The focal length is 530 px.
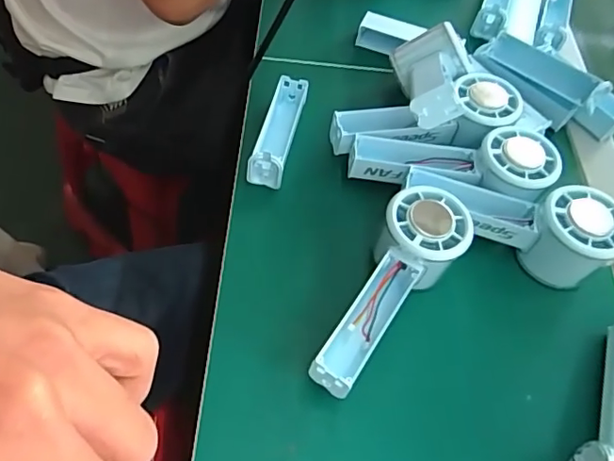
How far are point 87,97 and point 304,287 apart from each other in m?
0.40

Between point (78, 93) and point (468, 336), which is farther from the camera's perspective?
point (78, 93)

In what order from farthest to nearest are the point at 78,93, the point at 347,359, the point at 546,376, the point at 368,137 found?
the point at 78,93 > the point at 368,137 > the point at 546,376 > the point at 347,359

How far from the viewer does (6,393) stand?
113 millimetres

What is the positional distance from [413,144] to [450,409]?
0.636 ft

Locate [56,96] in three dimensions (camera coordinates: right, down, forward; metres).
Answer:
(-0.316, -0.169, 0.625)

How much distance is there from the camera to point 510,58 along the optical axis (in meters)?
0.49

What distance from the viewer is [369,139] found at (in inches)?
17.06

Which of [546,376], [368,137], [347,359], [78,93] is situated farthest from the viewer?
[78,93]

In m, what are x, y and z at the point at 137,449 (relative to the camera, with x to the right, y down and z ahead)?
(-0.049, 0.061, 0.154)

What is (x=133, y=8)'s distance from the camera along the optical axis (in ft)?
1.91

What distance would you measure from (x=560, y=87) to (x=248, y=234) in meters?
0.30

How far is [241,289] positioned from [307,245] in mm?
62

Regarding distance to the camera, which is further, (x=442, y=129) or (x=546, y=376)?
(x=442, y=129)

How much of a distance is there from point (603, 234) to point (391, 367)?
0.17m

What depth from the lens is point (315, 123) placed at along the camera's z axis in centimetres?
47.7

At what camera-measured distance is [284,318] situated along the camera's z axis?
38.6 centimetres

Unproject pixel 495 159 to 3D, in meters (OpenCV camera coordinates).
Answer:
(0.139, -0.055, 0.411)

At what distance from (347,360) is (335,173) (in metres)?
0.16

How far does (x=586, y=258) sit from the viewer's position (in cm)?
39.5

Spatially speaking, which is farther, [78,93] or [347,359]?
[78,93]

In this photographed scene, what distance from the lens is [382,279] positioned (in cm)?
37.8

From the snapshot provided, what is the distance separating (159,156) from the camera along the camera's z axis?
26.75 inches
